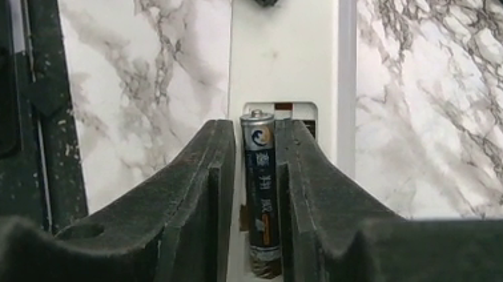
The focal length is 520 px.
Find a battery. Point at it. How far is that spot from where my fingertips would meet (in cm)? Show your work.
Where the fingertips would meet: at (254, 133), depth ≈ 14.9 cm
Battery: at (260, 124), depth ≈ 14.9 cm
Ahead = object depth - fingertip depth = 14.9 - 14.9 = 0.0 cm
Right of the fingertips ≈ 0.1 cm
Down from the fingertips ≈ -0.2 cm
Straight-line distance = √(ahead² + right² + down²) = √(0.0² + 0.1² + (-0.2)²) = 0.2 cm
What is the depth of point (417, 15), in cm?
49.5
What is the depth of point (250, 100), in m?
0.154
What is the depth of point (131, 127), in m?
0.433
